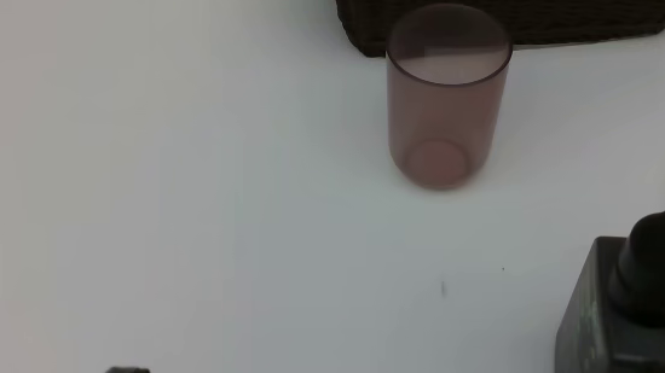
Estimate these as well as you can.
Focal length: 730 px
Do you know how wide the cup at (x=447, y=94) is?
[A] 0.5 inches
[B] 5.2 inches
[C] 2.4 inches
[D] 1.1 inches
[C]
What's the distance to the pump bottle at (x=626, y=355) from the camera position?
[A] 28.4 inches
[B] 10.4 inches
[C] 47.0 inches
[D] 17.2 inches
[B]
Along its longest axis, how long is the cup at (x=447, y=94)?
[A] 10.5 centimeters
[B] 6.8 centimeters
[A]
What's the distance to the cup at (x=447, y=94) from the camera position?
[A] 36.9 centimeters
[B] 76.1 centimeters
[A]
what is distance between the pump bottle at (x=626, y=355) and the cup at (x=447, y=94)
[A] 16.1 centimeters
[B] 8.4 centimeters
[A]
